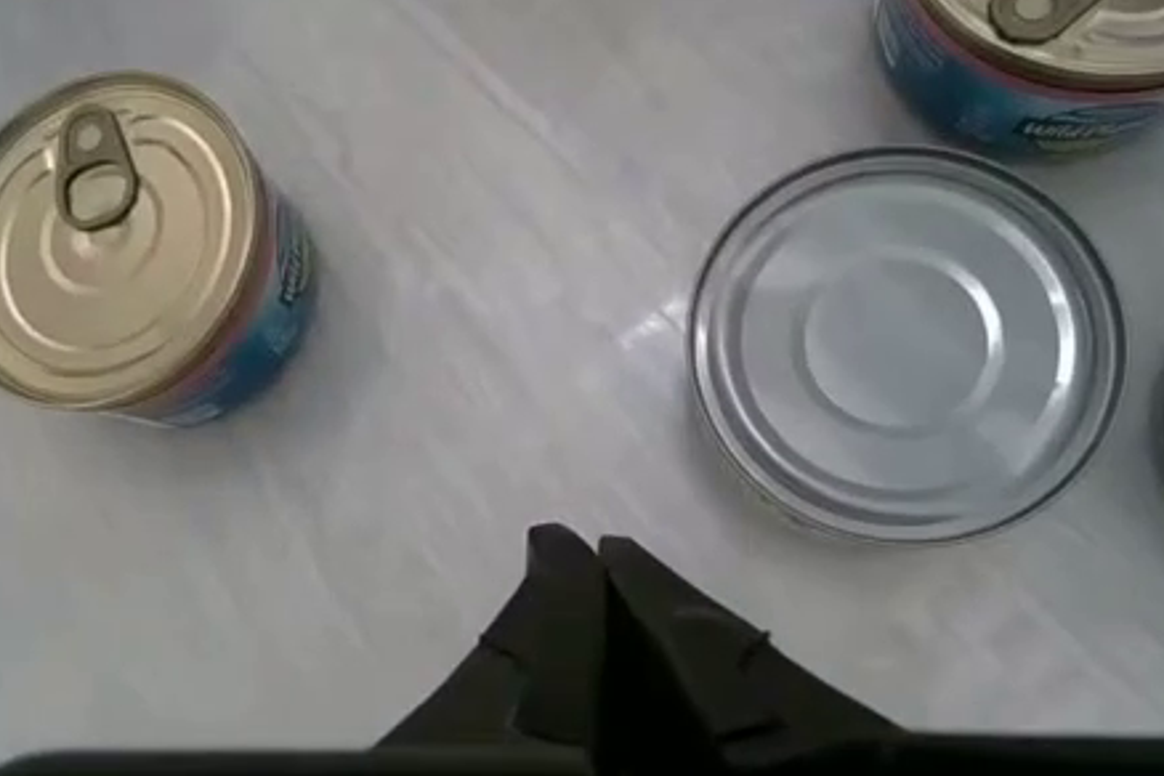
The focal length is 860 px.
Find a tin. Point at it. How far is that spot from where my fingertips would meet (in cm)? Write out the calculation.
Where the fingertips would meet: at (594, 566), depth ~ 10.9 cm
Tin: at (907, 346), depth ~ 17.9 cm
Forward = object depth - fingertip depth = 17.9 - 10.9 = 7.0 cm
Right of the fingertips ~ 7.2 cm
Down from the fingertips ~ -3.4 cm
Distance = sqrt(forward**2 + right**2 + down**2) = sqrt(7.0**2 + 7.2**2 + (-3.4)**2) = 10.6 cm
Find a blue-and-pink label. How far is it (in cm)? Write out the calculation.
Pixel: (1019, 115)
Edge pixels: (877, 20), (1121, 139)
Apparent span = sqrt((1121 - 877)**2 + (139 - 20)**2) = 271 px
Real span ~ 6.1 cm
Depth = focal length * real span / apparent span = 860 * 6.1 / 271 = 19.4 cm
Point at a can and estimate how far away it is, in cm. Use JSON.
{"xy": [126, 248], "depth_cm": 21.1}
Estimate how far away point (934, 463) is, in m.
0.174
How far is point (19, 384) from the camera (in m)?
0.208
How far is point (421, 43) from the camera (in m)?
0.256
